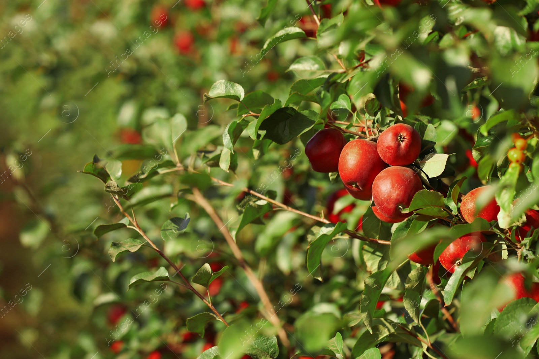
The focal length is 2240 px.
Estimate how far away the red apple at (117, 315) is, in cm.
404.9
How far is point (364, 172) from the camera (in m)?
2.620
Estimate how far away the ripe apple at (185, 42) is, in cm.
591.8
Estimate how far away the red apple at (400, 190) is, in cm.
258.5
